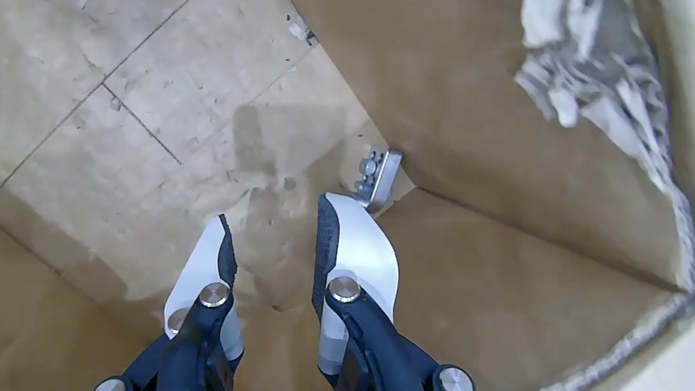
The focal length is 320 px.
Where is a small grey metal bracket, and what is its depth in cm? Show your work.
Location: (377, 174)
Endpoints: (360, 174), (392, 184)
Size in the image = sqrt((392 - 360)^2 + (184 - 174)^2) = 34 px
Physical size ≈ 2.3 cm
Depth = focal length * physical size / size in the image = 320 * 2.3 / 34 = 21.6 cm
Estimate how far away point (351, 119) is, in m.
0.207
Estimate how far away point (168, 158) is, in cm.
19.3
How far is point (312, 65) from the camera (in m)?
0.193
